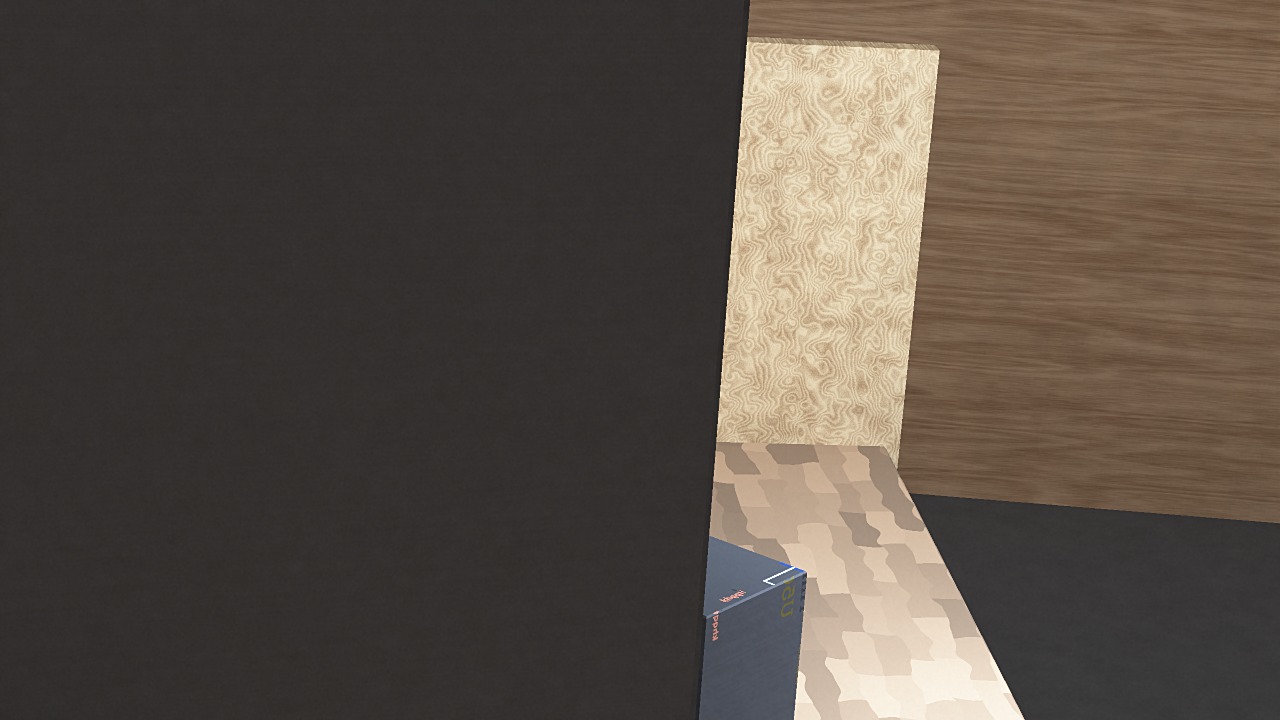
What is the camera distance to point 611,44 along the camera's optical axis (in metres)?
0.838

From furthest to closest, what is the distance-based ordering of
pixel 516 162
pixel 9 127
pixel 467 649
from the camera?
1. pixel 467 649
2. pixel 516 162
3. pixel 9 127

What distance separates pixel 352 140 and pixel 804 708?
732mm

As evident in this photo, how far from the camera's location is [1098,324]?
4045mm

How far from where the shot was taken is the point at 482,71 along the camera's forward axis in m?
0.827

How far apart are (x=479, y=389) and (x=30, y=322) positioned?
15.3 cm

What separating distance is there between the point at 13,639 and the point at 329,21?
23.4 cm

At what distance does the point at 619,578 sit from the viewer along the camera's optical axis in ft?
2.968

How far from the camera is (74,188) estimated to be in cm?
79.9

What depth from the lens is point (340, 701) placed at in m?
0.887

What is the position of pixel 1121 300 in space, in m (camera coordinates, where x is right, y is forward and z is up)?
(0.774, 4.030, 0.096)

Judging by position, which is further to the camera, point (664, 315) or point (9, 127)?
point (664, 315)

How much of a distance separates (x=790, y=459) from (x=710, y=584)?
767 millimetres

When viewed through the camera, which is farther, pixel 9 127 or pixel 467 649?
pixel 467 649

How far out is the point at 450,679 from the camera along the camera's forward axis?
89.7cm

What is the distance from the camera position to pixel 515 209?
33.33 inches

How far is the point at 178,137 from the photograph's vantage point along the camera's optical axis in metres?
0.804

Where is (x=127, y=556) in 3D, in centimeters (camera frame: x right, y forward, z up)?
(-17.3, 84.5, -6.6)

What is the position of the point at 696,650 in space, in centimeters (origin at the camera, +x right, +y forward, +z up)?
(2.1, 92.8, -10.8)

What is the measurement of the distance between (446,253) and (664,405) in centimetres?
10.0

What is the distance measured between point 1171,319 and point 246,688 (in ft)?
10.884

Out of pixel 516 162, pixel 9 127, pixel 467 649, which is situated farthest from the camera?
pixel 467 649
